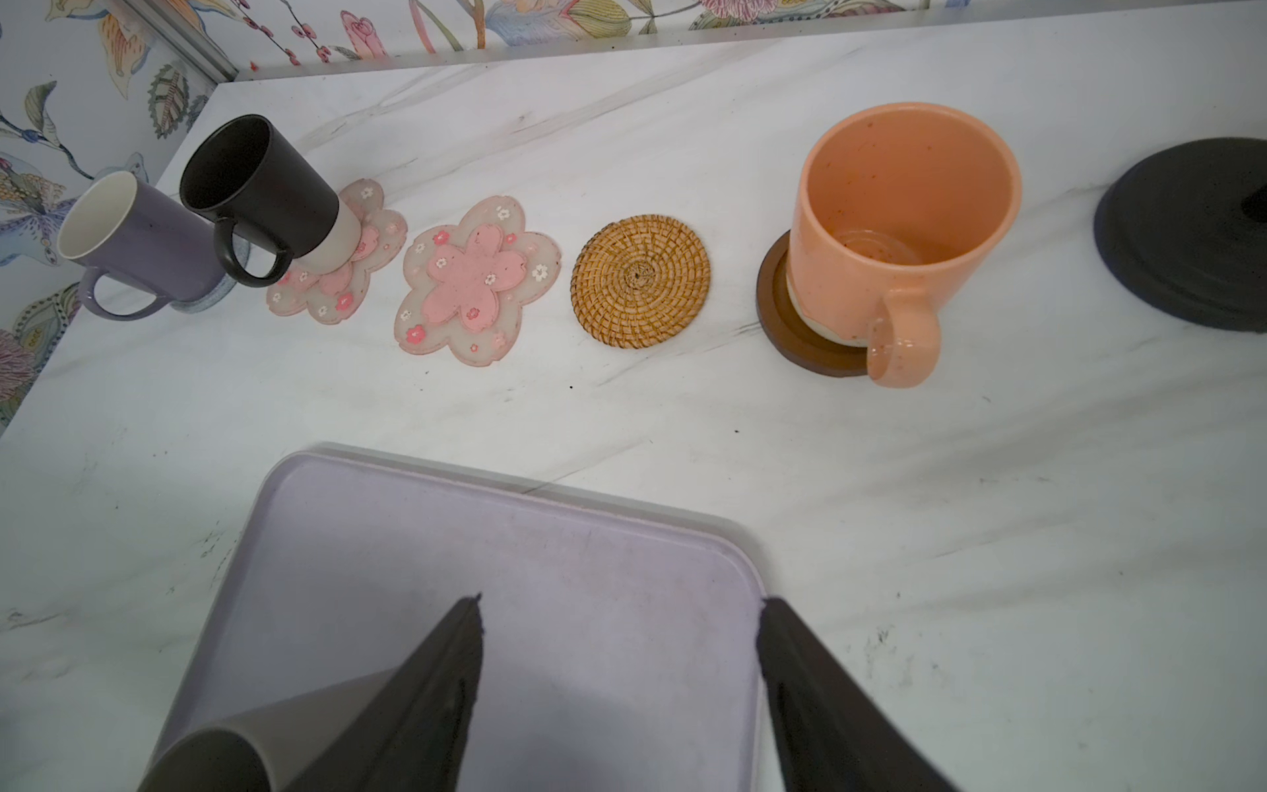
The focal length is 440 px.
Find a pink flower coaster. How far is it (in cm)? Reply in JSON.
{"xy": [482, 265], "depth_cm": 38.1}
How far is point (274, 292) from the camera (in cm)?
43.2
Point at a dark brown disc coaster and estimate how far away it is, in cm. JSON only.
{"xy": [829, 358], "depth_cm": 27.6}
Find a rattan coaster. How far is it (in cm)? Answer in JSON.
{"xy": [644, 273], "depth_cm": 33.6}
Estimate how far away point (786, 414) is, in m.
0.282
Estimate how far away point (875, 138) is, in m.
0.228
